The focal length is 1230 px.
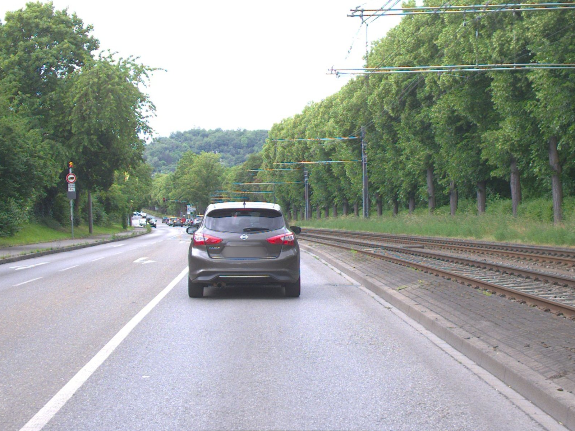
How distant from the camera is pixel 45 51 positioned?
78706mm

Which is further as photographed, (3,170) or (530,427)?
(3,170)

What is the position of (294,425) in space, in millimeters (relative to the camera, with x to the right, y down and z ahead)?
(49, 1404, 8293)

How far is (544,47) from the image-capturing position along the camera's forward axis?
4563 centimetres

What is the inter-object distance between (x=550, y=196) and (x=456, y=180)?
1455 cm

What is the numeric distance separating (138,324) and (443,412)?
21.9 ft

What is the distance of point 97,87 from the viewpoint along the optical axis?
74651 millimetres

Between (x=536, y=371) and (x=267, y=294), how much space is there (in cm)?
1015

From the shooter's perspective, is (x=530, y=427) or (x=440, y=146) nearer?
(x=530, y=427)

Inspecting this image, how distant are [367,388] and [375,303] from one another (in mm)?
8218

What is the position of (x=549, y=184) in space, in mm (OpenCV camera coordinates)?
(14032, -1632, 65944)

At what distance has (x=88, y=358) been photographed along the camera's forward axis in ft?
38.3

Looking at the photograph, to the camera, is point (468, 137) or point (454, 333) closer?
point (454, 333)

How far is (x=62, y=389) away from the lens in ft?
31.3

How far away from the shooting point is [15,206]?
5713 centimetres

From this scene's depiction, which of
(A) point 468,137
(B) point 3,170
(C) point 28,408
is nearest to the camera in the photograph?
(C) point 28,408

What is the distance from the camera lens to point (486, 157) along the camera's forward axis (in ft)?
218

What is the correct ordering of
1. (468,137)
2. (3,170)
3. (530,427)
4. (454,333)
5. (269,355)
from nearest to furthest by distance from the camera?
(530,427), (269,355), (454,333), (3,170), (468,137)

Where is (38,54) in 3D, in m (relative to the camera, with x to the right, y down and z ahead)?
(-15.71, -10.12, 77.56)

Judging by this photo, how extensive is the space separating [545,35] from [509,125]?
50.3 ft

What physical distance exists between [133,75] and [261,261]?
6118cm

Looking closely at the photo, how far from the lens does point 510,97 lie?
176 feet

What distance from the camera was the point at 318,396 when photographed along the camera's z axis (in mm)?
9497
